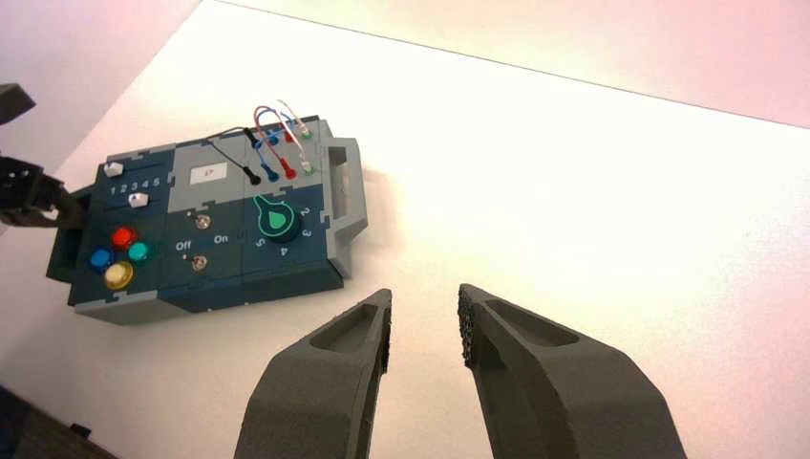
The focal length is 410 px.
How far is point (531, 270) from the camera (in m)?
0.499
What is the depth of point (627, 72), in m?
0.585
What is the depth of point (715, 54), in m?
0.520
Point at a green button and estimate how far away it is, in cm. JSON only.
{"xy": [138, 249], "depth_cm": 47.0}
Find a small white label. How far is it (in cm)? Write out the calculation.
Pixel: (209, 172)
Endpoints: (190, 176), (226, 169)
Apparent size = √((226 - 190)² + (176 - 169)²) = 37 px
True size ≈ 4.9 cm
Depth = focal length × true size / apparent size = 410 × 4.9 / 37 = 54.3 cm
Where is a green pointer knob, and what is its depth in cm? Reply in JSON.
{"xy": [279, 219], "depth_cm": 45.1}
